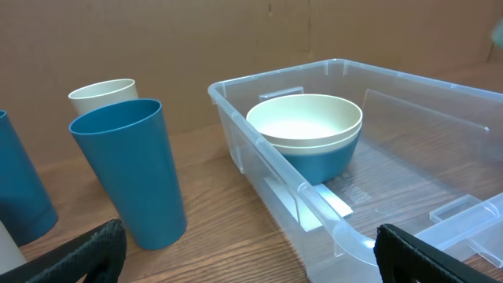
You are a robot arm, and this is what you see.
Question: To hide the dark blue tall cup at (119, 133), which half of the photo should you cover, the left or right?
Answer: left

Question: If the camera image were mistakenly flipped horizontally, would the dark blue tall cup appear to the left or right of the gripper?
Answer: right

